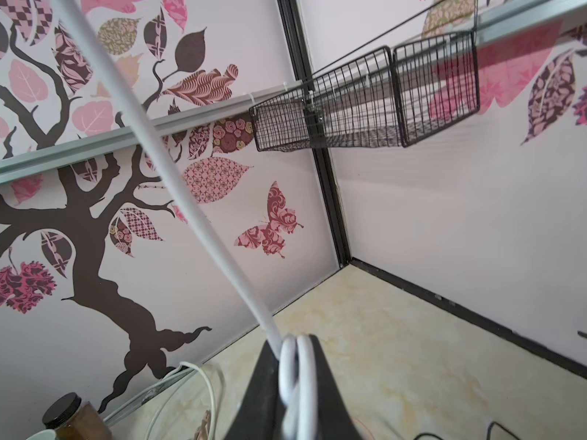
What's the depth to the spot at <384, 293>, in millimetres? 550 millimetres
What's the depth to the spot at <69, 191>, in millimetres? 424 millimetres
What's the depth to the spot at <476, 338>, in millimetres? 405 millimetres
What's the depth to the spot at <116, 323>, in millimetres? 497 millimetres
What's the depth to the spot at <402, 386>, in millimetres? 374 millimetres
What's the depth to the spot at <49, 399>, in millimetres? 463 millimetres
